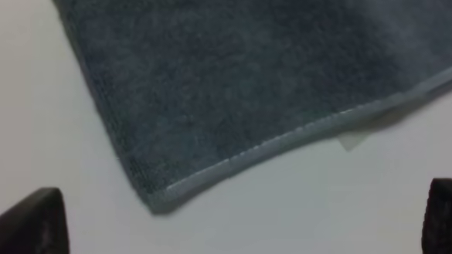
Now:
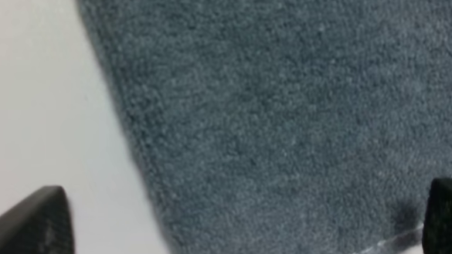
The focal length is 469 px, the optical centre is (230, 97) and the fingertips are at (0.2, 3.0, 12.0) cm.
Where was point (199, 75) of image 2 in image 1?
[133, 60]
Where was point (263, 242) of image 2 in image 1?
[173, 150]
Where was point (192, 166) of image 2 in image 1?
[131, 107]
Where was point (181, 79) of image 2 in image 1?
[122, 62]
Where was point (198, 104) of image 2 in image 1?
[133, 76]
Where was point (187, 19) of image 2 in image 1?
[125, 31]
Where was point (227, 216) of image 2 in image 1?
[151, 134]
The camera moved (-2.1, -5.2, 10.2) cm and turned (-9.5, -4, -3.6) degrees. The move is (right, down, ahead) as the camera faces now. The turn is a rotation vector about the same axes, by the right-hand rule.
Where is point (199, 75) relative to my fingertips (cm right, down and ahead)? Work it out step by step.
Match in image 1: (133, 60)
Lens distortion: small
Without the rotation = (133, 60) rotated by (9.5, 4, 3.6) degrees = (170, -24)
Disparity in y = -24 − 75 = -99 px
Pixels from centre = -24 − 97 = -121 px
Depth = (focal length × move down − pixels from centre × move ahead) / disparity = (469 × (-5.2) − (-121) × 10.2) / (-99) = (-2438.8 − (-1234.2)) / (-99) = -1204.6 / (-99) = 12.2 cm
Right of the camera = (x − centre x) × depth / focal length = (199 − 230) × 12.2 / 469 = -0.8 cm
Down from the camera = (y − centre y) × depth / focal length = (75 − 97) × 12.2 / 469 = -0.6 cm
From the fingertips = (right, down, depth) − fingertips = (-0.8, -0.6, 12.2) − (0.2, 3.0, 12.0) = (-1.0, -3.6, 0.2) cm
Between the fingers? no
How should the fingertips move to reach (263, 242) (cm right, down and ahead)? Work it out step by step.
Match in image 1: (173, 150)
Lens distortion: small
Without the rotation = (173, 150) rotated by (9.5, 4, 3.6) degrees = (205, 69)
Disparity in y = 69 − 242 = -173 px
Pixels from centre = 69 − 97 = -28 px
Depth = (focal length × move down − pixels from centre × move ahead) / disparity = (469 × (-5.2) − (-28) × 10.2) / (-173) = (-2438.8 − (-285.6)) / (-173) = -2153.2 / (-173) = 12.4 cm
Right of the camera = (x − centre x) × depth / focal length = (263 − 230) × 12.4 / 469 = 0.9 cm
Down from the camera = (y − centre y) × depth / focal length = (242 − 97) × 12.4 / 469 = 3.8 cm
From the fingertips = (right, down, depth) − fingertips = (0.9, 3.8, 12.4) − (0.2, 3.0, 12.0) = (0.7, 0.8, 0.4) cm
Between the fingers? yes
